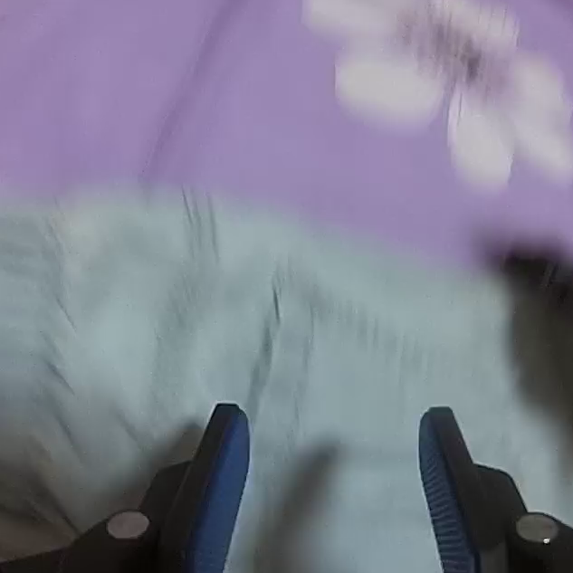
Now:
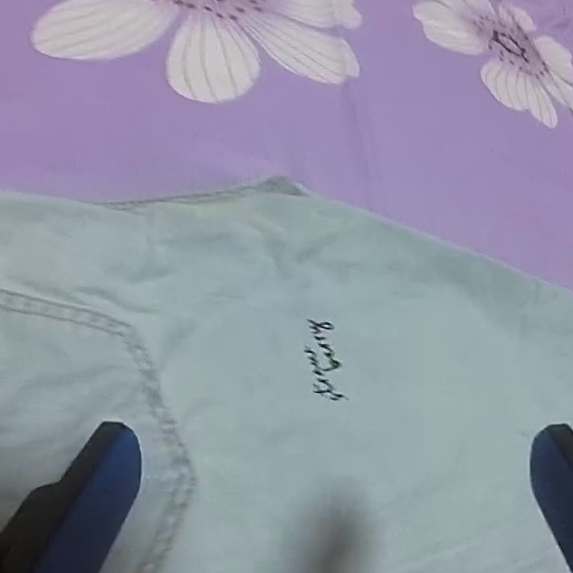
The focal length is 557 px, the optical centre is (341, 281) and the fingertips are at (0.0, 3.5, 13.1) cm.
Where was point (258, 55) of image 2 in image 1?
[510, 135]
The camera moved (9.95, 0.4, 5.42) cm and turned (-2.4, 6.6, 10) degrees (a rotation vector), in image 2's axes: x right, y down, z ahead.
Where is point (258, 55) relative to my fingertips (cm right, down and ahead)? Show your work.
In image 1: (510, 135)
Lens distortion: too large to triangulate
Depth by eye ≈ 30.1 cm
Right of the camera ≈ -4.8 cm
Down from the camera ≈ -13.1 cm
Offset = (right, down, depth) - fingertips = (-4.8, -13.1, 30.1) - (0.0, 3.5, 13.1) = (-4.8, -16.6, 17.0) cm
Between the fingers? no
